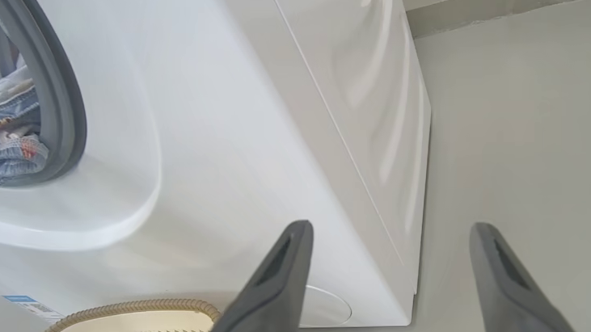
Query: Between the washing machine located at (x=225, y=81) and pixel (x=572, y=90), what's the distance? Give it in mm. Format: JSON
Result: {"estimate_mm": 542}
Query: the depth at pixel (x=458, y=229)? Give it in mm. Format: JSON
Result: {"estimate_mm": 453}
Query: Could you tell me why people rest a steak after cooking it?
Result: Resting a steak helps it keep more of its juices when it's cut.
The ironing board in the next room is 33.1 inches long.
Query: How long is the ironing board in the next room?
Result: The ironing board is 33.1 inches long.
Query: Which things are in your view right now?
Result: I can see a white washing machine with clothes inside, a cream object with a braided edge, a pale grey floor and my two gripper fingers.
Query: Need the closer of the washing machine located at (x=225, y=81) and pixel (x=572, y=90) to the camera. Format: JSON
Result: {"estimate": "washing machine located at (x=225, y=81)"}
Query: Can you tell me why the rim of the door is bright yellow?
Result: The rim of the door isn't yellow, it's dark grey.
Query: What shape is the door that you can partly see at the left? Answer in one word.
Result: Round
